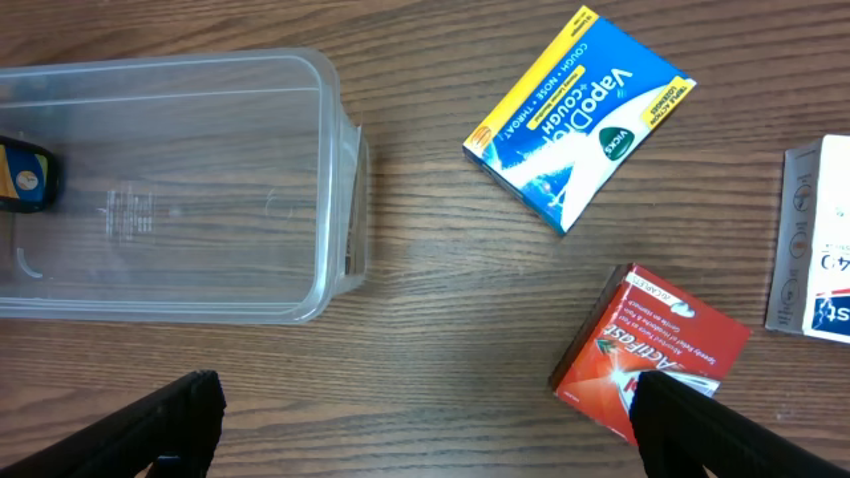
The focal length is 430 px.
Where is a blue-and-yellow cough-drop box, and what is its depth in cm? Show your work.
Pixel: (581, 117)
Endpoints: (512, 190), (639, 44)
Apparent size = √((639 − 512)² + (190 − 44)²) = 194 px
Physical size ≈ 11.2 cm
Depth = focal length × physical size / apparent size = 430 × 11.2 / 194 = 24.8 cm
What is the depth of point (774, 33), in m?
0.264
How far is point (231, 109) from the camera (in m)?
0.278
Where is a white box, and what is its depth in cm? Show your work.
Pixel: (822, 259)
Endpoints: (806, 145), (806, 335)
Apparent size = 335 − 145 = 190 px
Physical size ≈ 10.5 cm
Depth = focal length × physical size / apparent size = 430 × 10.5 / 190 = 23.8 cm
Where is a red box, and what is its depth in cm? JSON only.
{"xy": [651, 357], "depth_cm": 23.1}
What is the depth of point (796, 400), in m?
0.248
